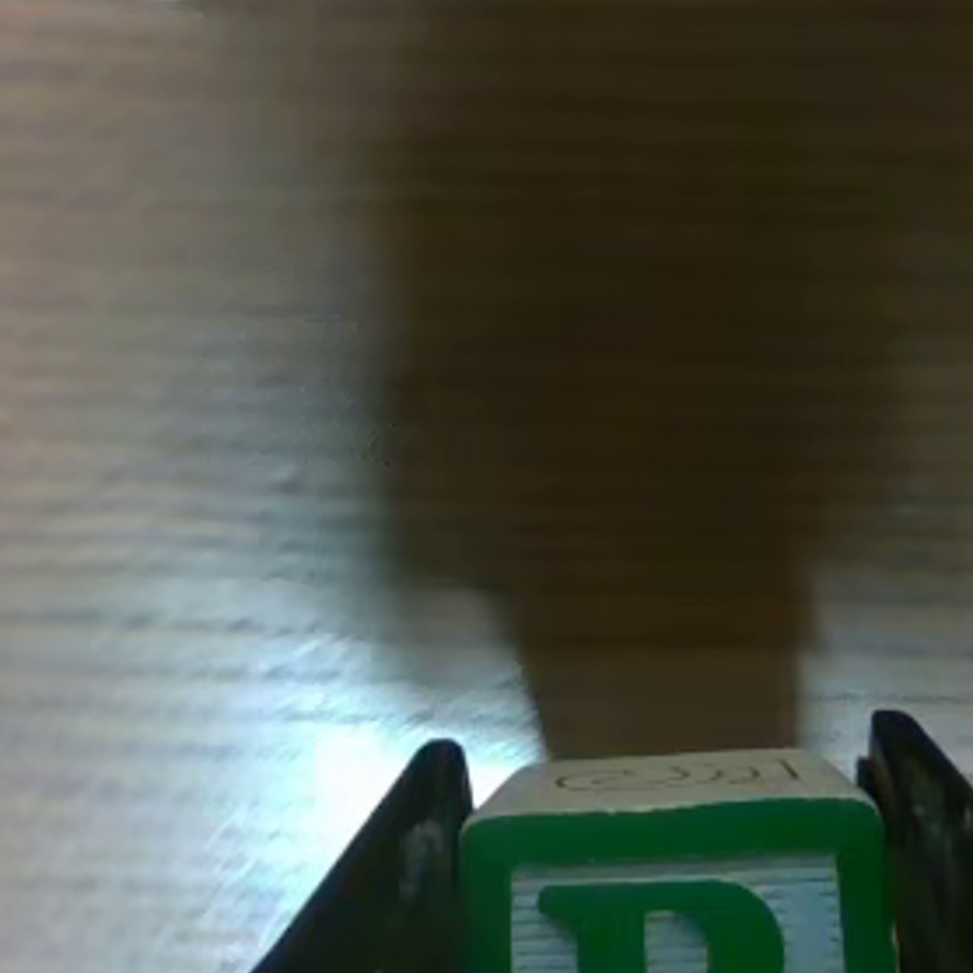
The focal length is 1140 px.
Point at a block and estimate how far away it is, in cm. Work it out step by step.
Position in the image: (677, 915)
Endpoints: (467, 901), (887, 901)
Size in the image = 887 - 467 = 420 px
Actual size ≈ 2.8 cm
Distance from the camera = focal length × actual size / size in the image = 1140 × 2.8 / 420 = 7.6 cm
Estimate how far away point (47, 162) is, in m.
0.11
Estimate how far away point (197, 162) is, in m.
0.11
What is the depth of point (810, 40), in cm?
11.2
